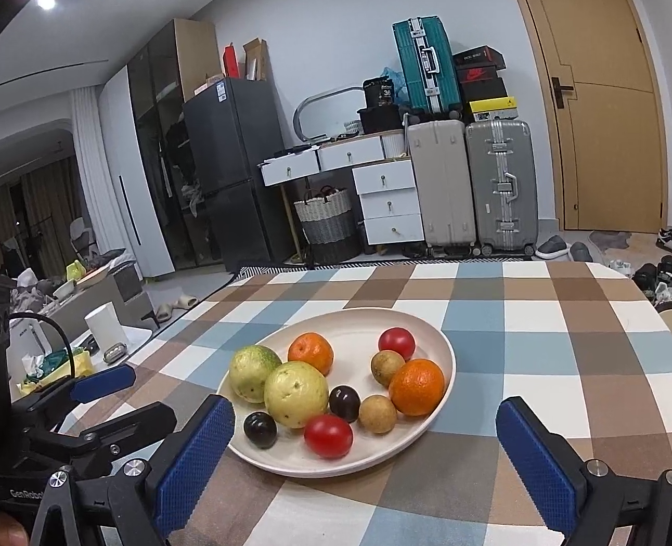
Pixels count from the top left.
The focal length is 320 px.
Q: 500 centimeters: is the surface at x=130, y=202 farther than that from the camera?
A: No.
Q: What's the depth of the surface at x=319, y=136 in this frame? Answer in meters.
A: Estimated at 2.276 meters.
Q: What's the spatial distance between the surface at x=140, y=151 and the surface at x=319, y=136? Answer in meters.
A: Roughly 2.050 meters.
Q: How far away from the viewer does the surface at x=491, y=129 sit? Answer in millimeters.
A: It's about 1491 millimeters away.
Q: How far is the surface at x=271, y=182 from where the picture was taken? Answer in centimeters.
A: About 219.7 centimeters from the camera.
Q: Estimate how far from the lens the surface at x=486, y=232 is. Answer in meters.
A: Somewhere near 1.757 meters.
